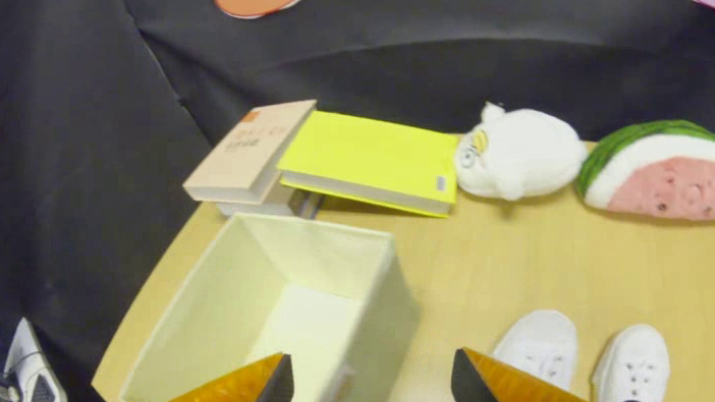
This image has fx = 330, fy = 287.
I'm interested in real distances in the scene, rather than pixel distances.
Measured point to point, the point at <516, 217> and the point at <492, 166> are 0.095 metres apart.
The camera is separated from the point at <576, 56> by 0.455 metres.
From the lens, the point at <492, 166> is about 0.403 metres away.
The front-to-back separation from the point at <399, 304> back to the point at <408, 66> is 0.311 metres.
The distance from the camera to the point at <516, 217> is 0.427 metres.
